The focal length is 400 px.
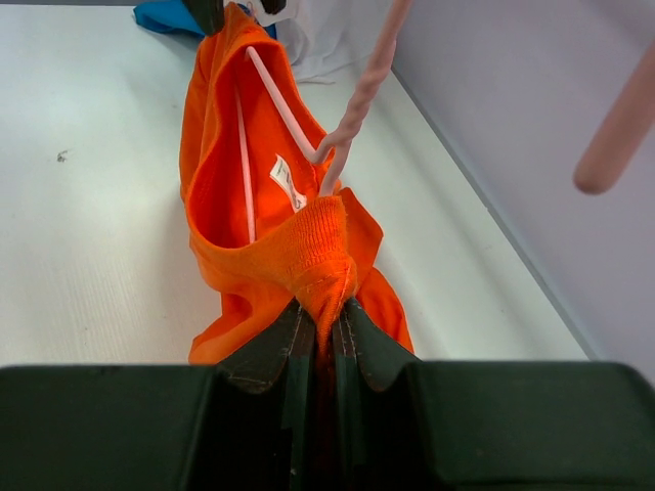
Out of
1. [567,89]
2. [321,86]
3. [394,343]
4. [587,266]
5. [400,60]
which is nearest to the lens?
[394,343]

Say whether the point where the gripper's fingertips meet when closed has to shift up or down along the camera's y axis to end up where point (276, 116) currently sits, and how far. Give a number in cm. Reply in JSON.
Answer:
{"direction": "up", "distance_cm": 9.0}

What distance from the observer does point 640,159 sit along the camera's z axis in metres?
0.485

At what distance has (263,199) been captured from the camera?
225mm

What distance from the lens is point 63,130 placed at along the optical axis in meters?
0.493

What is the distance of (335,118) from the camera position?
0.650m

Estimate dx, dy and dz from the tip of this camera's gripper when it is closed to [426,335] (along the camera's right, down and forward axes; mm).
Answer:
(128, 93, 354)

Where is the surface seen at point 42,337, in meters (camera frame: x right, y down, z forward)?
(-0.267, 0.088, 0.378)

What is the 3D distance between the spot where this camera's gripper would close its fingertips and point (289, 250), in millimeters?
33

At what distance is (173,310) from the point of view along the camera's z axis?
42.7 cm

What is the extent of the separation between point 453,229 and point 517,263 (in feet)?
0.369

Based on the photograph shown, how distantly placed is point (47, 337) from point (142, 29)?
48.6 centimetres

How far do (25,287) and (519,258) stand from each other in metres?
0.639

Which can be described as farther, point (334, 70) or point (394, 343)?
point (334, 70)

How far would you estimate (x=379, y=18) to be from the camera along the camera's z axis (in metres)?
0.725

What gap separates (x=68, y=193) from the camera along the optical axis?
0.455 meters

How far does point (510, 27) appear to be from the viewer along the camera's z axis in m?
0.581

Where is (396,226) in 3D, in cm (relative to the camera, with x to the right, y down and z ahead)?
(10.4, -2.5, 57.7)

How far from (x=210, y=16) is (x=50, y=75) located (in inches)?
17.34

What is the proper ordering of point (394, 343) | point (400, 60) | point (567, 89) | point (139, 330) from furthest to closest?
point (400, 60) → point (567, 89) → point (139, 330) → point (394, 343)

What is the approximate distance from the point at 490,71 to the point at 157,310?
0.590m

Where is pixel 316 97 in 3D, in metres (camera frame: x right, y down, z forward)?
(-0.012, -0.240, 0.660)

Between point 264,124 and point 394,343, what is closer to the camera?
point 394,343

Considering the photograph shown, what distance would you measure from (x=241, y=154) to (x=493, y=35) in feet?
1.801

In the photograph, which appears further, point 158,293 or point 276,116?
point 158,293

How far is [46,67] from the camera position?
531 millimetres

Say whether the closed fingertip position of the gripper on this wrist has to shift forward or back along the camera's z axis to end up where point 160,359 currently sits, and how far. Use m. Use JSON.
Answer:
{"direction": "forward", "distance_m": 0.251}
